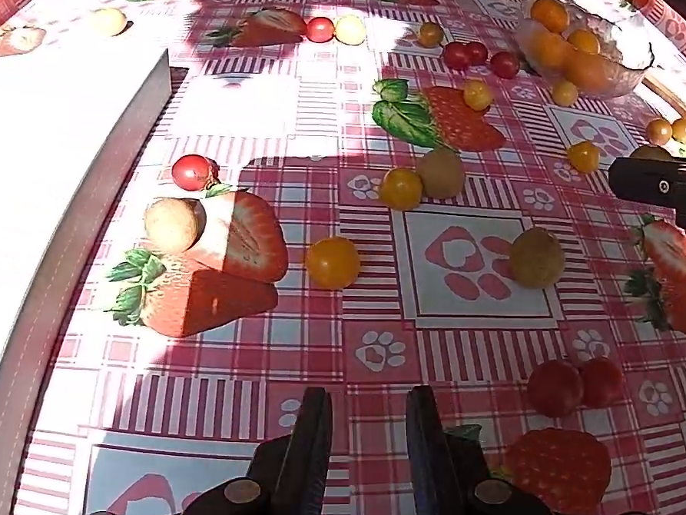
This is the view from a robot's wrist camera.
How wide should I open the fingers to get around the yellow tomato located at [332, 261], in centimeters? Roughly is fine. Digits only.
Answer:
2
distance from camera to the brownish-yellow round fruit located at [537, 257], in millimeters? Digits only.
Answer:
199
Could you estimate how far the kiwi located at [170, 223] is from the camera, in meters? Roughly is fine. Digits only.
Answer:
0.19
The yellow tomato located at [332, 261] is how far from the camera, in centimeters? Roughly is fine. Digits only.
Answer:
19
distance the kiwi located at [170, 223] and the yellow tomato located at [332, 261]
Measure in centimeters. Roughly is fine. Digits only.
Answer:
7
